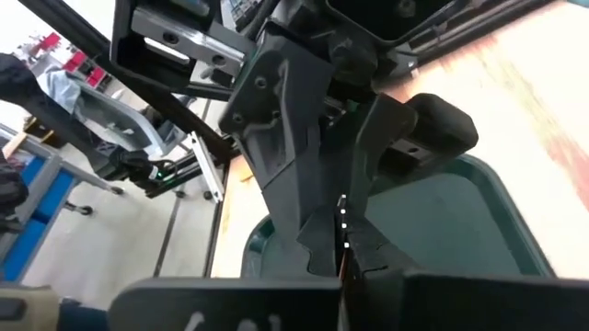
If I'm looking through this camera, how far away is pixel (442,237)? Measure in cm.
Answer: It's about 33.6 cm away.
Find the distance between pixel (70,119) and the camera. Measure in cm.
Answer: About 64.6 cm.
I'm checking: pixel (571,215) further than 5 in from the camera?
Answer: yes
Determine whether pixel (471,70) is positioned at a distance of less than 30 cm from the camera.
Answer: no
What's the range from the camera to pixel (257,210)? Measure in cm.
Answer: The depth is 52.7 cm.
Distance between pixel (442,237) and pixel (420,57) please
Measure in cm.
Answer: It's about 32.6 cm.
